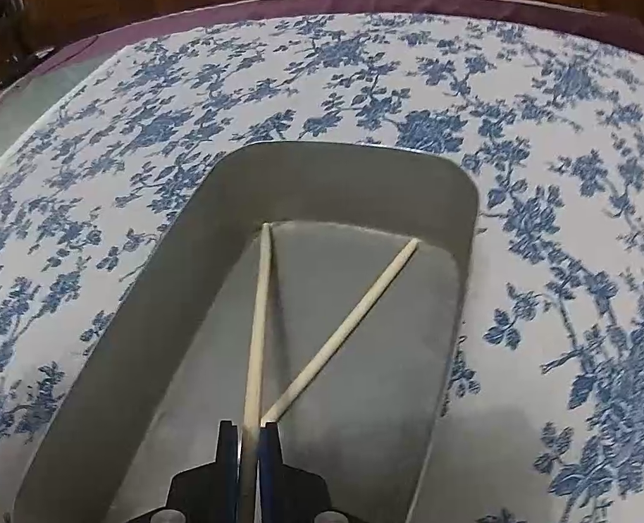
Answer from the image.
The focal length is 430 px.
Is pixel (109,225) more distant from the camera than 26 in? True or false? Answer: False
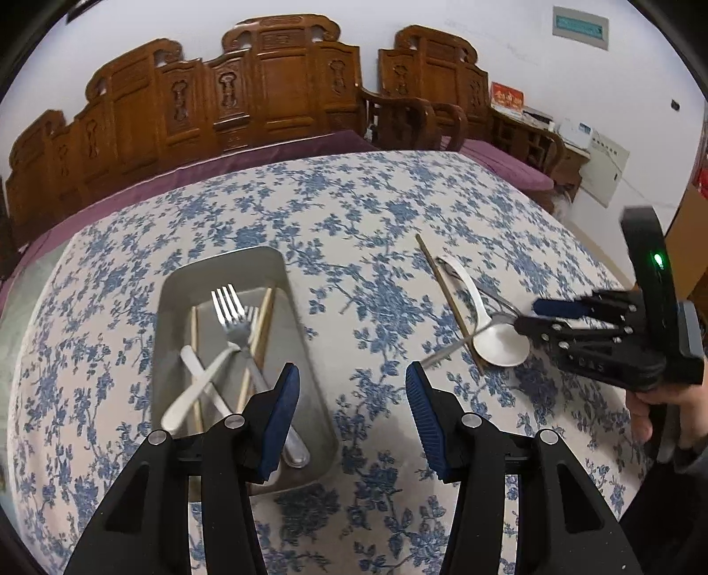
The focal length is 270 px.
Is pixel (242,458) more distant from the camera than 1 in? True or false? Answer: True
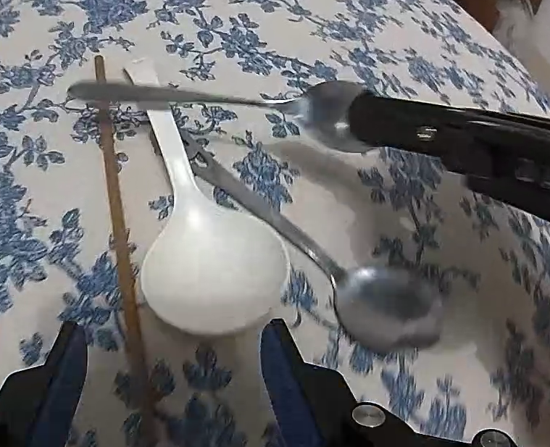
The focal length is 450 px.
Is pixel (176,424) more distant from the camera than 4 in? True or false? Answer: True
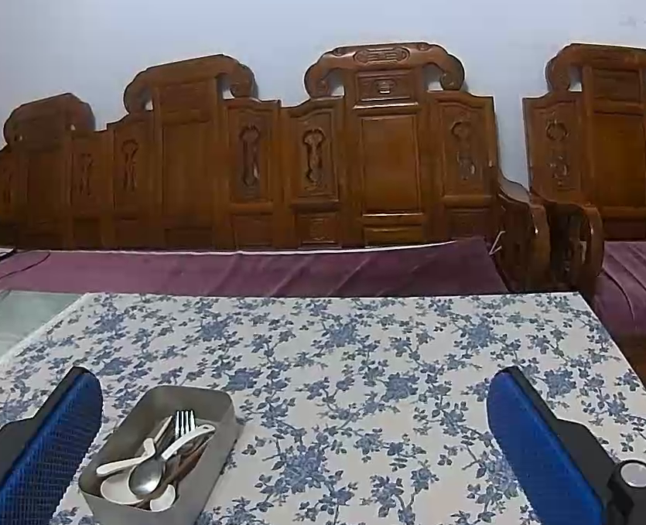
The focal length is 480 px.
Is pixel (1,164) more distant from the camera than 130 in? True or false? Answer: False
